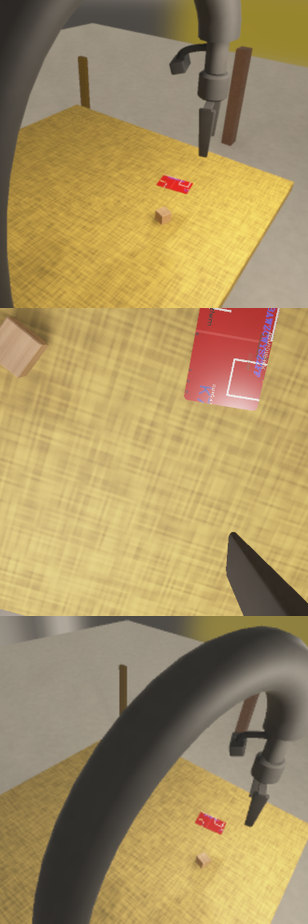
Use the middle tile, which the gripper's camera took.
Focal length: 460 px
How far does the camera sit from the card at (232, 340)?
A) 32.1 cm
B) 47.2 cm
A
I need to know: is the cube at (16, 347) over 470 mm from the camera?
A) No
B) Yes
A
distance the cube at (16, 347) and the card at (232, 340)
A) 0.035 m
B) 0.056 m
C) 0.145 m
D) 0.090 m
C
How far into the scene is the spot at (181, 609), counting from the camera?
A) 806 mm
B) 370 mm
B
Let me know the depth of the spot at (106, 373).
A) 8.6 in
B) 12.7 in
B
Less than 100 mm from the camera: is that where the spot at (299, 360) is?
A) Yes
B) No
B
